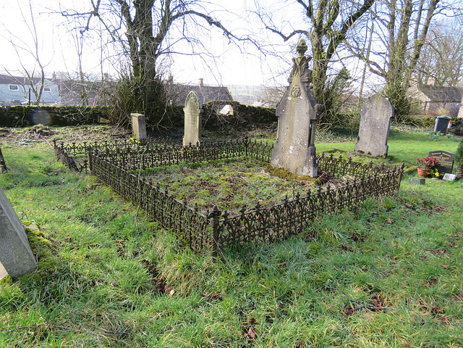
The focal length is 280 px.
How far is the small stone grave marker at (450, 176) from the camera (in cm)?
761.3
